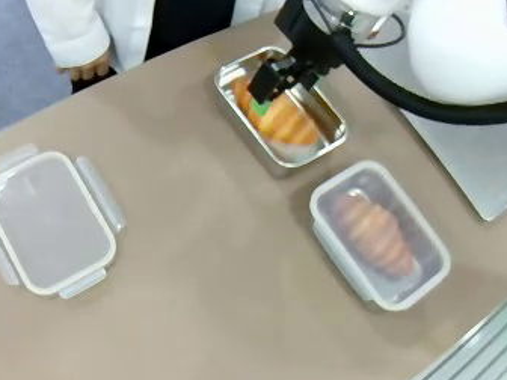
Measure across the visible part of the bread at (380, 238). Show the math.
Real span ≈ 14.3 cm
Endpoints: (339, 197), (412, 271)
Span in the image = √((412 - 339)² + (271 - 197)²) = 104 px
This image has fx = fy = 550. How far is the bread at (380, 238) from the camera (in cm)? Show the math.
Distance from the camera = focal length × real span / span in the image = 550 × 14.3 / 104 = 75.6 cm
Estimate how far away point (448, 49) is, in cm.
40.7
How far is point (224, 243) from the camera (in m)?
0.718
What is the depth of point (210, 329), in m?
0.680
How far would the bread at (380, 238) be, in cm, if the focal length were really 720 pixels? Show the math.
Distance from the camera = focal length × real span / span in the image = 720 × 14.3 / 104 = 99.0 cm
